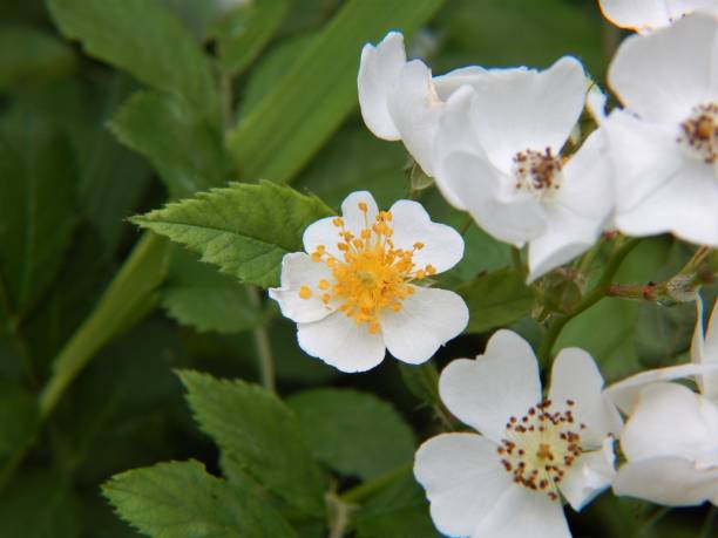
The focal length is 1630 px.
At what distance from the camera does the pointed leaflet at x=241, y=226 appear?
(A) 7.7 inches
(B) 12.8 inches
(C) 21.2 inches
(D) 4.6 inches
A
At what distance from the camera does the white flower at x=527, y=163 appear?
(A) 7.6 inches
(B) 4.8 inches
A
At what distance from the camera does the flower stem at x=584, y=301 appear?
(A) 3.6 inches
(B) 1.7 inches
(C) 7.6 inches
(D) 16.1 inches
C
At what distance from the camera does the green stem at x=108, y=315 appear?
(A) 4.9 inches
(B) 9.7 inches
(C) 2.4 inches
B
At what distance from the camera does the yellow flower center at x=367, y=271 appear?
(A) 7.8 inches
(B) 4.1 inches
A
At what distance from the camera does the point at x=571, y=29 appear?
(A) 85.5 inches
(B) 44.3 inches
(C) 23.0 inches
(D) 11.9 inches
D
